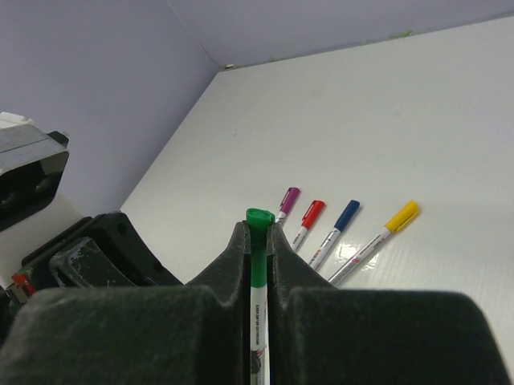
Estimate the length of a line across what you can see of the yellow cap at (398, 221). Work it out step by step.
Actual size: about 3.9 cm
Opposite edges: (389, 230), (416, 205)
Size in pixels = sqrt((416 - 389)^2 + (230 - 205)^2) = 37 px
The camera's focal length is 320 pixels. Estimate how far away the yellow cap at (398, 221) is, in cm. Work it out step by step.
Depth = focal length * actual size / size in pixels = 320 * 3.9 / 37 = 33.7 cm
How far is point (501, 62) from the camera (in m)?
0.386
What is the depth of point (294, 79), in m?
0.622
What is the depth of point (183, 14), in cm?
76.6
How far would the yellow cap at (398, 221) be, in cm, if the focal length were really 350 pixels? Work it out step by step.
Depth = focal length * actual size / size in pixels = 350 * 3.9 / 37 = 36.9 cm
